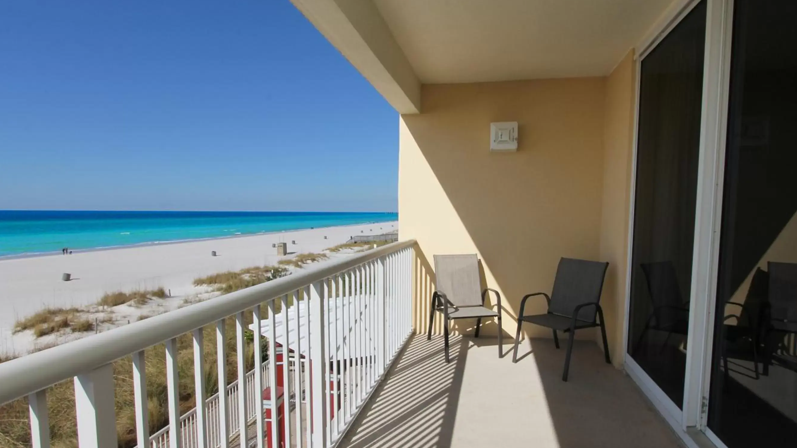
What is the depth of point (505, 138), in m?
3.75
